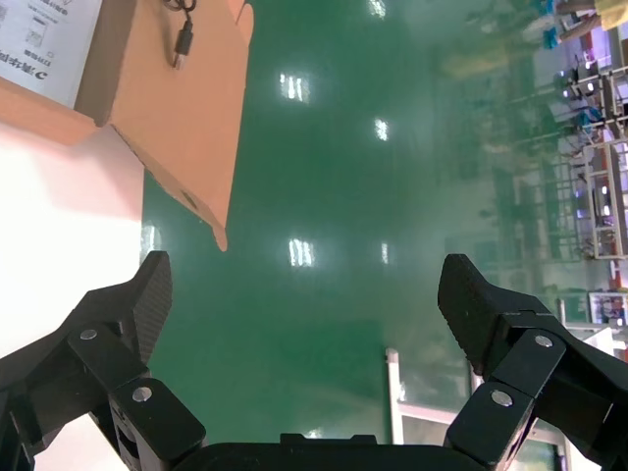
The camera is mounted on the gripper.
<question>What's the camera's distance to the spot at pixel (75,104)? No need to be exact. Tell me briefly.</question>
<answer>About 0.28 m from the camera.</answer>
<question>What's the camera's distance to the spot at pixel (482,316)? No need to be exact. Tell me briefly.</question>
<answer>About 0.12 m from the camera.</answer>
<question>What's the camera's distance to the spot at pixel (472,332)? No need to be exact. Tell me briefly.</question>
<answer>About 0.13 m from the camera.</answer>
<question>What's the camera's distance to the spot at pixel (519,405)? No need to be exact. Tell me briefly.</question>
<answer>About 0.08 m from the camera.</answer>
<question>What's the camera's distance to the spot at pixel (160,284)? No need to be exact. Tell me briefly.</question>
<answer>About 0.13 m from the camera.</answer>
